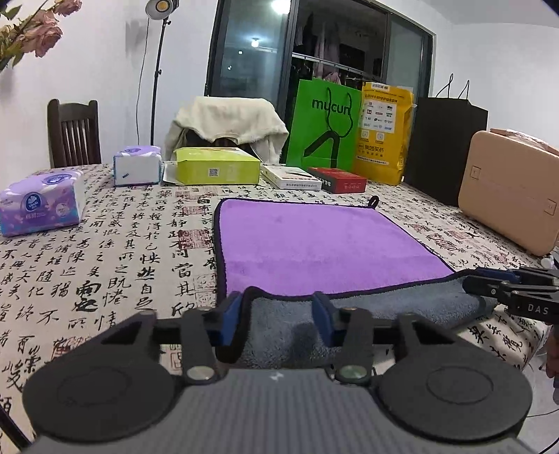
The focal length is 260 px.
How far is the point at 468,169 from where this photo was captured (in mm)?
526

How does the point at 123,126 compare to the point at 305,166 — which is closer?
the point at 305,166

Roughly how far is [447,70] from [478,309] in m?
3.380

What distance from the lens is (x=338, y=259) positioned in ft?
0.928

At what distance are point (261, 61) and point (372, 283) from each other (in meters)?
2.221

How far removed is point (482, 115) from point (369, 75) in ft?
9.329

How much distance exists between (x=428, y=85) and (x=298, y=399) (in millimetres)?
3313

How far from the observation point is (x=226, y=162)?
0.498 meters

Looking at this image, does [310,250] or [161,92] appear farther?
[161,92]

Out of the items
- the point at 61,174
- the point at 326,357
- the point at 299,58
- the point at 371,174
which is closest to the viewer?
the point at 326,357

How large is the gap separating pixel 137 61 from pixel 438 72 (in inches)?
120.02

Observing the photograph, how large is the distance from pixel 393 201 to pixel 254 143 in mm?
1053

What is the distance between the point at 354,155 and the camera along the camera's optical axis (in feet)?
2.554

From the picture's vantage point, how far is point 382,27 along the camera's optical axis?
1.984 metres

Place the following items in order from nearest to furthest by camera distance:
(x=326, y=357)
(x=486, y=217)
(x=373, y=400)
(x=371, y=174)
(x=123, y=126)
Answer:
(x=373, y=400) < (x=326, y=357) < (x=486, y=217) < (x=371, y=174) < (x=123, y=126)

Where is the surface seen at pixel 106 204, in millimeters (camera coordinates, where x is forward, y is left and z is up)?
(360, 282, 48)

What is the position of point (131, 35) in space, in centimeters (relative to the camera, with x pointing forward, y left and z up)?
(116.6, 99.7, 134.5)

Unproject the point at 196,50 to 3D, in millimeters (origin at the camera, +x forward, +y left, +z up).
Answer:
(1536, 616, 1377)

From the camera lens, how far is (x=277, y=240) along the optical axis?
0.306 meters

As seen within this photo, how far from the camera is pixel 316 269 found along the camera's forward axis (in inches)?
10.23

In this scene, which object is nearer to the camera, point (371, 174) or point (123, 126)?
point (371, 174)

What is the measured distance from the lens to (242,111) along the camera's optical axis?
4.435 ft

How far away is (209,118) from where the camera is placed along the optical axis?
1.307m
